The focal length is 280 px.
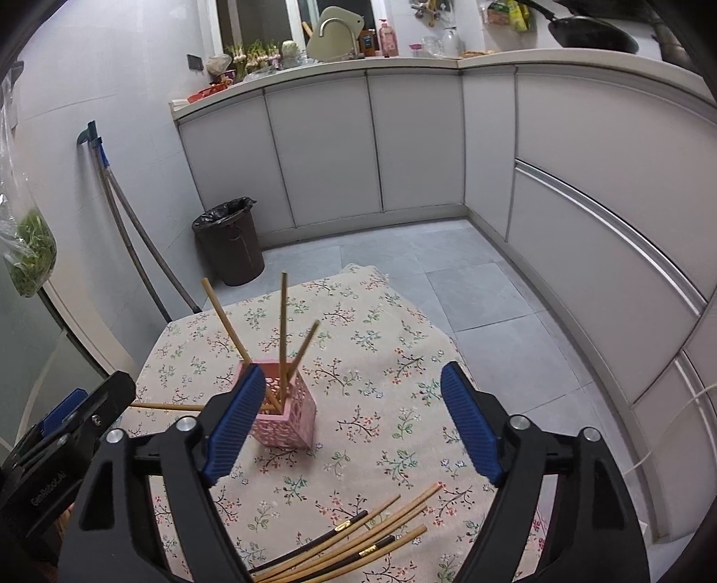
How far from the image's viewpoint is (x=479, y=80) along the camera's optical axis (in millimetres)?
707

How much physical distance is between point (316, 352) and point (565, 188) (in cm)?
72.3

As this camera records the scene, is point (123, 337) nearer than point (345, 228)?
Yes

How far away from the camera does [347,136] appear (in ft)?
3.208

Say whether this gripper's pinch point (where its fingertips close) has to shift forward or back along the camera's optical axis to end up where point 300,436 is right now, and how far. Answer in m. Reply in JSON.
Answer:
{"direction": "forward", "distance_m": 0.151}

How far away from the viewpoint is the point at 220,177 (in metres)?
1.017

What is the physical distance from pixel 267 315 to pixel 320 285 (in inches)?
4.61

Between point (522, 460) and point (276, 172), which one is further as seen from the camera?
point (276, 172)

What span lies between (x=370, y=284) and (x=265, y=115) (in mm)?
864

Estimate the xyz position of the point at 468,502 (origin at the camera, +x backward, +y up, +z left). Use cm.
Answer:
(-22.3, -22.8, -12.7)

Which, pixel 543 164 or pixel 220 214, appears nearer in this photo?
pixel 543 164

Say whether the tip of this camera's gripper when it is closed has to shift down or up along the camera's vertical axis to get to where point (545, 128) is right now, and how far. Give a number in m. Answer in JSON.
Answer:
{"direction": "up", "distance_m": 0.496}

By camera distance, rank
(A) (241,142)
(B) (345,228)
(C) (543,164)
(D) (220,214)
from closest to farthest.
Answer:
(C) (543,164) → (A) (241,142) → (D) (220,214) → (B) (345,228)

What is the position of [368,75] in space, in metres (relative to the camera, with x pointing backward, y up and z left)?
(-0.815, 0.855, -0.058)

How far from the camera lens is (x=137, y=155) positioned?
0.607 m

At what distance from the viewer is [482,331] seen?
0.736 meters

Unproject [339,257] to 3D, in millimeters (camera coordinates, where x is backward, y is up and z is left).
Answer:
(-1141, 161, 61)

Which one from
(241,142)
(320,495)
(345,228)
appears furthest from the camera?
(345,228)

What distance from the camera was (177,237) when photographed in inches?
34.26

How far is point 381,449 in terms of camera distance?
296 mm

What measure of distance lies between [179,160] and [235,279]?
57.8 centimetres

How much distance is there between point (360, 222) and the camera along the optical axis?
1.244 meters

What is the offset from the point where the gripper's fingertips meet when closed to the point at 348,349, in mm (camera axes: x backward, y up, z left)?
(-283, -44, 8)

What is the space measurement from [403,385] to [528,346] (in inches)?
20.53

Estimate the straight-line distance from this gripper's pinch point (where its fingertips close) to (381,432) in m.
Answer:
0.230

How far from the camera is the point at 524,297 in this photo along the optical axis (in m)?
0.811

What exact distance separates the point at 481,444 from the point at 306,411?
0.911 ft
